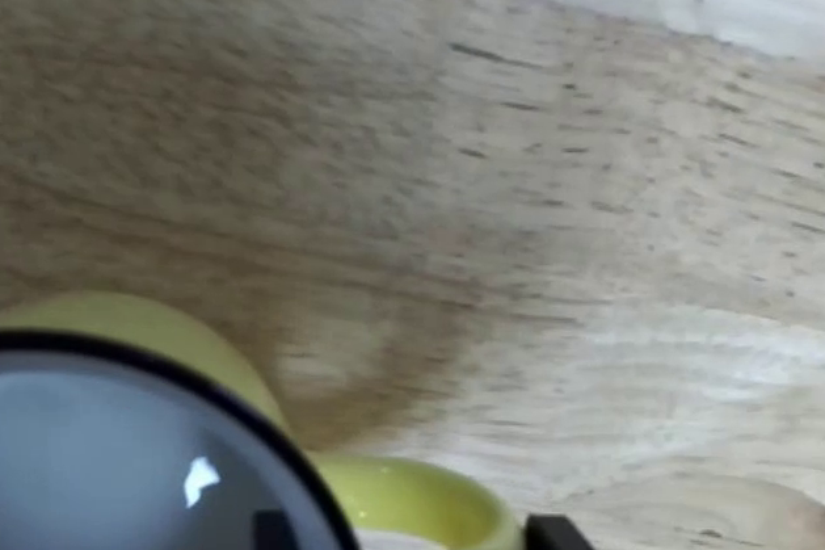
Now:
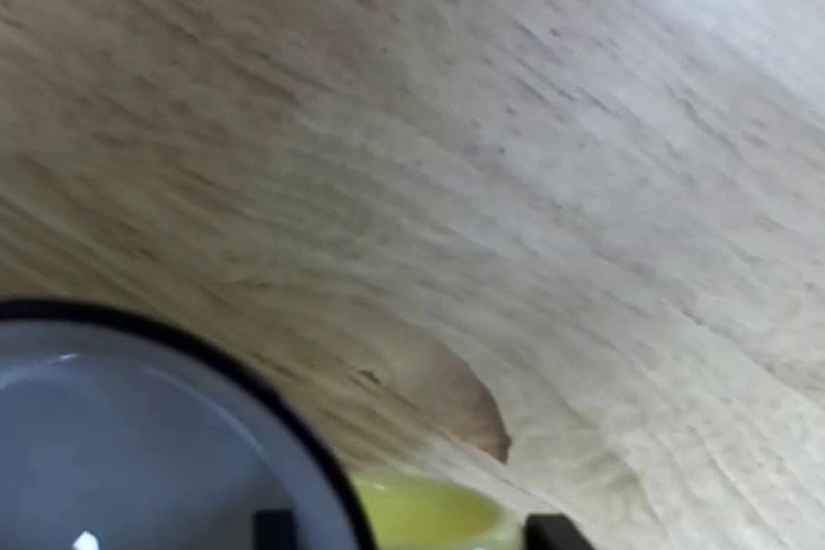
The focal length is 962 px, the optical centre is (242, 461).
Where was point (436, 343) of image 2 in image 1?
[766, 484]
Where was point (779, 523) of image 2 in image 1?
out of view
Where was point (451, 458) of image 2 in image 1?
out of view
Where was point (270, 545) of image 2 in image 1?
on the gripper
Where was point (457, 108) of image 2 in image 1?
[736, 272]
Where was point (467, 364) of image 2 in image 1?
[801, 492]
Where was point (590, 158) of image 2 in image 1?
out of view
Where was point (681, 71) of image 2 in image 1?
out of view
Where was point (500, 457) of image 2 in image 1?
out of view
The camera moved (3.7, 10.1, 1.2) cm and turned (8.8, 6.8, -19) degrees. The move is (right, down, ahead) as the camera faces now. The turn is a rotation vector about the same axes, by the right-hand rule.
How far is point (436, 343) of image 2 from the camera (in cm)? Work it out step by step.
In image 1: (766, 484)
Lens distortion: small
With the camera's turn undone = (766, 484) rotated by (-8.8, -6.8, 19) degrees = (582, 774)
Disparity in y = 774 - 343 = 431 px
Pixels from centre = 774 - 461 = 313 px
Depth = (focal length * move down - pixels from centre * move ahead) / disparity = (962 * 10.1 - 313 * 1.2) / 431 = (9716.2 - 375.6) / 431 = 9340.6 / 431 = 21.7 cm
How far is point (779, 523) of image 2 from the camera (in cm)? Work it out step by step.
In image 1: out of view, so can't triangulate
Depth by eye ≈ 23.0 cm
